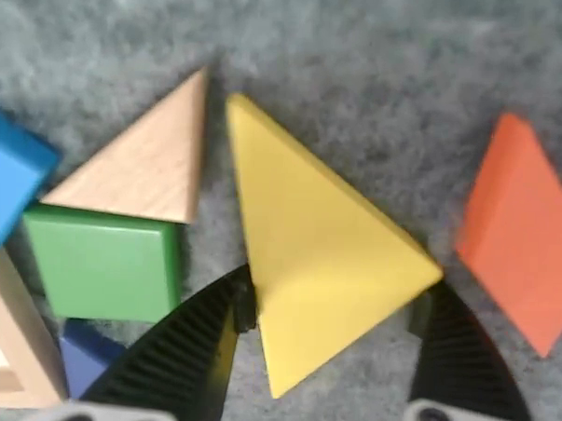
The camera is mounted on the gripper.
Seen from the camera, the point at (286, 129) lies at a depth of 9.2 cm.
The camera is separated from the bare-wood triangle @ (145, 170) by 9.1 cm.
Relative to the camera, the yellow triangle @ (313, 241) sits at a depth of 10.0 cm.
